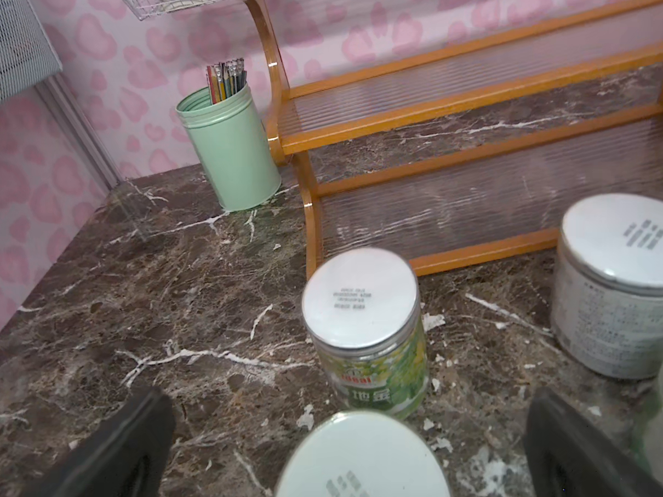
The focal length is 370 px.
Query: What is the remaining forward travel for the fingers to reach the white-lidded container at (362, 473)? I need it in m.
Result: 0.030 metres
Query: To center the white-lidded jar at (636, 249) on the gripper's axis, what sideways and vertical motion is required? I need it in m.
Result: Right by 0.186 metres, down by 0.046 metres
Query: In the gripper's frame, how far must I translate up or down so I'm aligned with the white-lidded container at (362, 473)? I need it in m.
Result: Down by 0.086 metres
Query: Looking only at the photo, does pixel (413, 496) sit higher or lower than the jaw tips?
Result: Lower
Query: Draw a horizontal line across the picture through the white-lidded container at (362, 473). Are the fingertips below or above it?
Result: Above
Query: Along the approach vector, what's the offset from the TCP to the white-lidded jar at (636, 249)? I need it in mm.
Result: 133 millimetres
